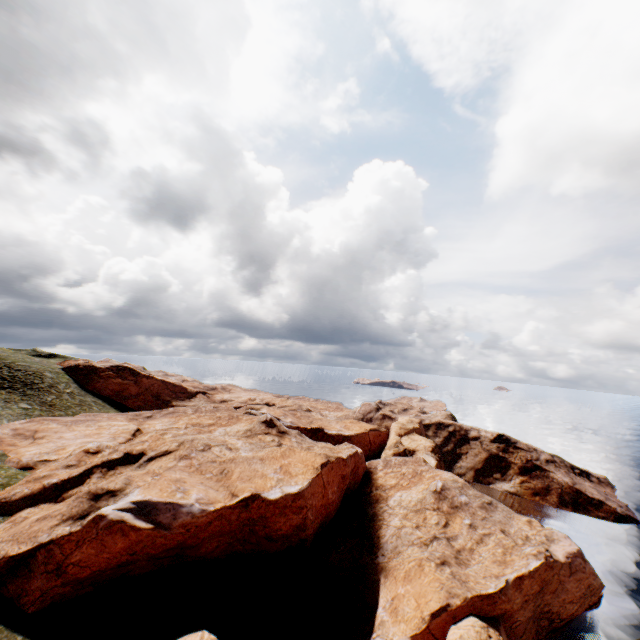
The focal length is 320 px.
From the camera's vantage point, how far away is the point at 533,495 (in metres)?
57.4

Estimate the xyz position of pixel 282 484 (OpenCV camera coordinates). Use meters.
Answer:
(-3.63, 15.90, 30.94)

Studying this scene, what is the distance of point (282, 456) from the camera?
1425 inches

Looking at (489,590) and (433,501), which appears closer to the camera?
(489,590)

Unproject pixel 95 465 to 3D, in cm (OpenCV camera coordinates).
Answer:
(-2140, 1387, 3050)

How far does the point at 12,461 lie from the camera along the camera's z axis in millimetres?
30922

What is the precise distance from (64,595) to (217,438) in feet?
81.2

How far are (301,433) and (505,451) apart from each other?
4175 cm

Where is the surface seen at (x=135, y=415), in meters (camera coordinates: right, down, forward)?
(-29.37, 15.20, 50.94)

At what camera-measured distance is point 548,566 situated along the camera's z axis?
90.9ft

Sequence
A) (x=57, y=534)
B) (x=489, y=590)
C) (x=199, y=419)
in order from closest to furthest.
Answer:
(x=57, y=534) → (x=489, y=590) → (x=199, y=419)

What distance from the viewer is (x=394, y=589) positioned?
2750cm

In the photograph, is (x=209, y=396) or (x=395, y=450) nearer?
(x=395, y=450)

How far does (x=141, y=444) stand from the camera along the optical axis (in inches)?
1369

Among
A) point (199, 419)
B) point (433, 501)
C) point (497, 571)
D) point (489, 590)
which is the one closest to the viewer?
point (489, 590)

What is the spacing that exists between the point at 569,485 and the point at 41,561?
236ft

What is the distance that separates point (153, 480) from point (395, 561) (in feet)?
77.7

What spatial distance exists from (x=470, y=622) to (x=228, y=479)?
74.5 feet

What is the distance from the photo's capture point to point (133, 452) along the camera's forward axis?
33.5 m

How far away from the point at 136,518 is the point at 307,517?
613 inches

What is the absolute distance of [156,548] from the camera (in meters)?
23.4

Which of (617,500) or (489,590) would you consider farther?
(617,500)

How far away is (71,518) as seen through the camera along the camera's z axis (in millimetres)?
22453
